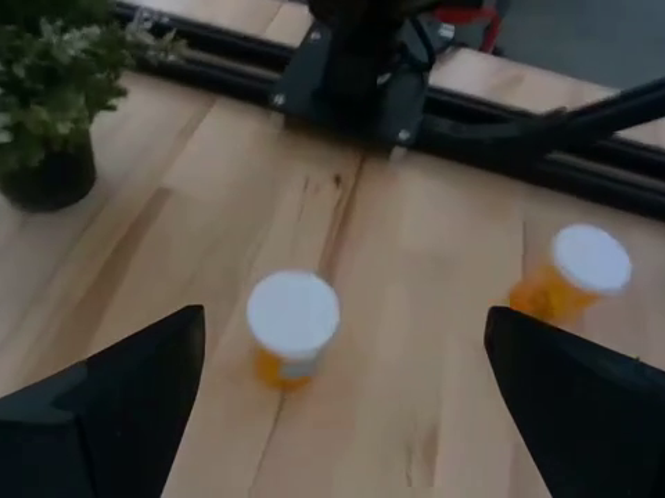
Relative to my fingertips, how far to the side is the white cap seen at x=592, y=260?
150 mm to the right

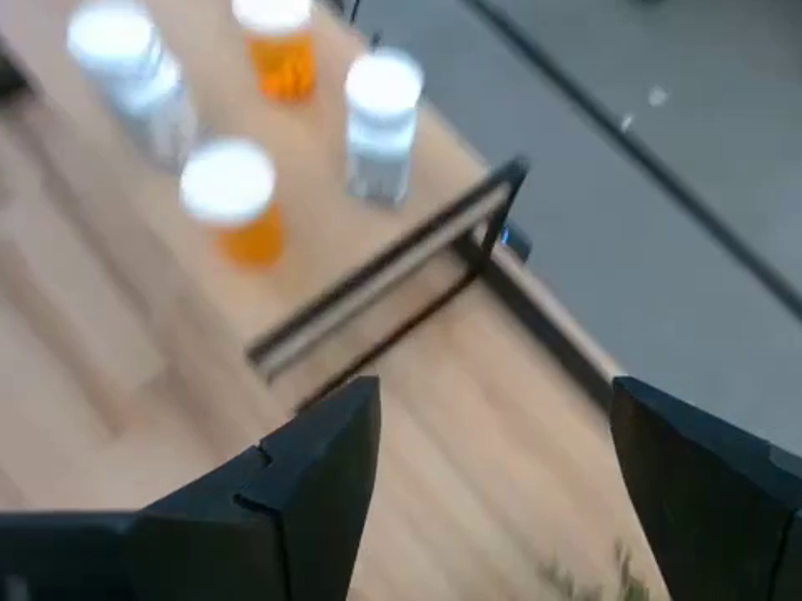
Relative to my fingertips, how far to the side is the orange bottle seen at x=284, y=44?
110 mm to the left

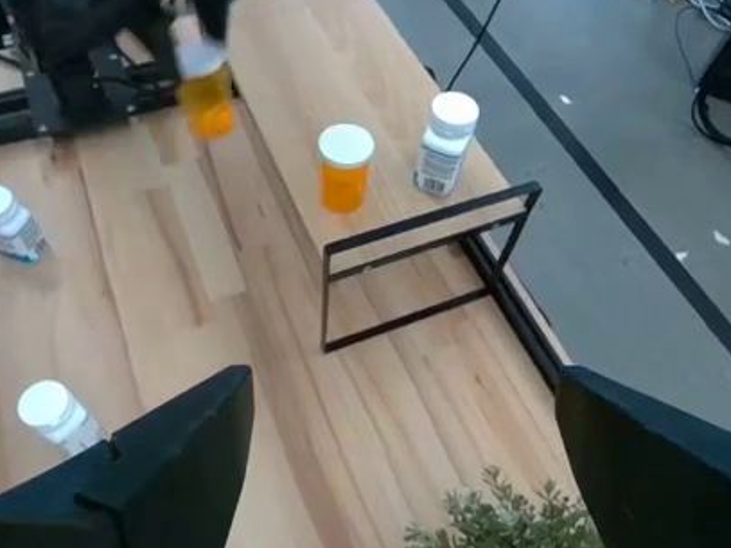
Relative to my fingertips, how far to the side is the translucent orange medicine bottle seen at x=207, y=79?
127 mm to the left

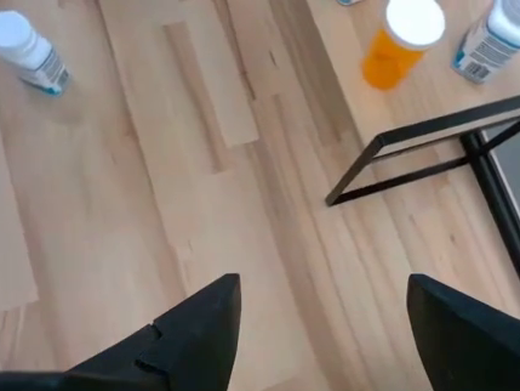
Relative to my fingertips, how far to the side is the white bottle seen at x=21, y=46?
269 mm to the left

